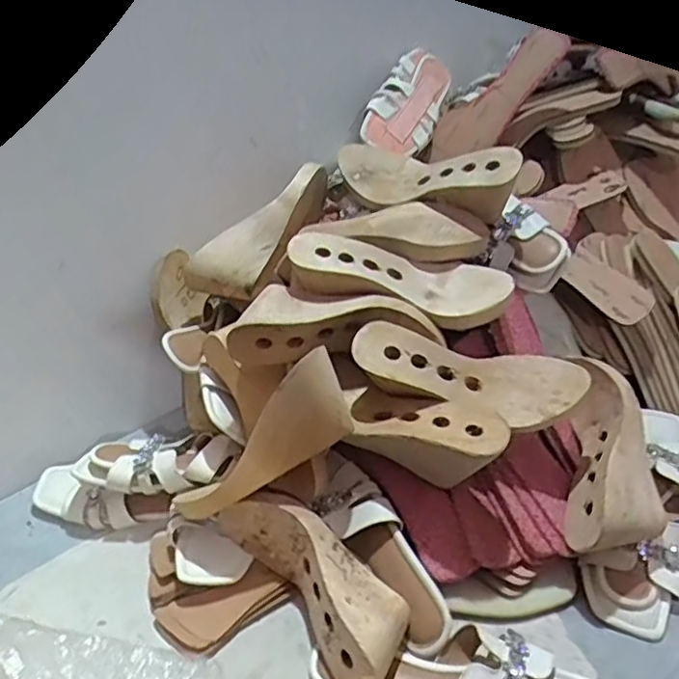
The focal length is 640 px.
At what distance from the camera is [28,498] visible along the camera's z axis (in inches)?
29.64

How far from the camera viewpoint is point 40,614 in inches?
25.20

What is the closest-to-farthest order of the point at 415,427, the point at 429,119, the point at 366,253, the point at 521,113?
the point at 415,427, the point at 366,253, the point at 429,119, the point at 521,113

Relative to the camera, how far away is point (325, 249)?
2.162 ft

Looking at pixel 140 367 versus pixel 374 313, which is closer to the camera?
pixel 374 313

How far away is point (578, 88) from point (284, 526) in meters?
0.57

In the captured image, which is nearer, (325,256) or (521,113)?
(325,256)

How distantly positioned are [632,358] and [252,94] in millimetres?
551

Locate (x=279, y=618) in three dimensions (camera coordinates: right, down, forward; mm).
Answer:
(-58, 270, 618)

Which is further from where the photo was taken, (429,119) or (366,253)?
(429,119)

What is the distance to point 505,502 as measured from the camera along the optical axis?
64.0 centimetres

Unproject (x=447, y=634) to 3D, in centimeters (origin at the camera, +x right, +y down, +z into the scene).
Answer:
(9.7, 26.7, 57.9)

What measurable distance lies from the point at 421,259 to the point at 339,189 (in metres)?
0.20

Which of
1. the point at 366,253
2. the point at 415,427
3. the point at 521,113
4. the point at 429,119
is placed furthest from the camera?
the point at 521,113

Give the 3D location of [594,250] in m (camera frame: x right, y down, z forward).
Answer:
(0.298, -0.104, 0.747)

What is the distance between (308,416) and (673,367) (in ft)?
1.42

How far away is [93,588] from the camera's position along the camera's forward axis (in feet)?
2.17

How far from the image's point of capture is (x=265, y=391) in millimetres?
672

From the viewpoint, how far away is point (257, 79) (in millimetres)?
778

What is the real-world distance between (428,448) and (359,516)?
106 millimetres

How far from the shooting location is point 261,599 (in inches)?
24.83

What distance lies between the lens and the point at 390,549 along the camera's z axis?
62.3 centimetres

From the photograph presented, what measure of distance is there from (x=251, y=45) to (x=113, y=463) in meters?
0.51
